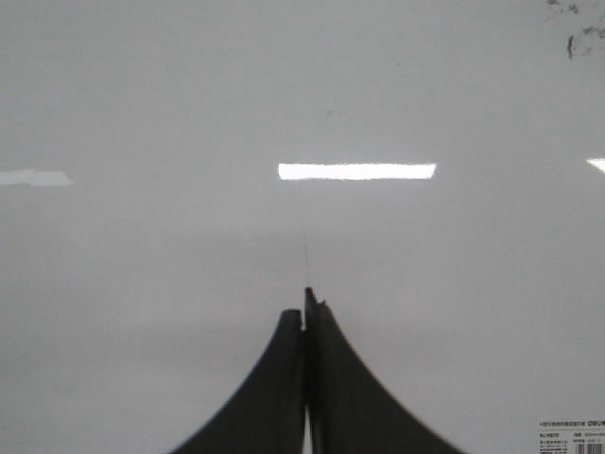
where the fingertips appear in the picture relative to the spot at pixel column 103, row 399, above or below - Above.
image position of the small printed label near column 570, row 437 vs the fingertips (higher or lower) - Lower.
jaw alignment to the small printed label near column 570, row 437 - Right: 179 mm; down: 181 mm.
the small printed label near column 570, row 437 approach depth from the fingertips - 148 mm.
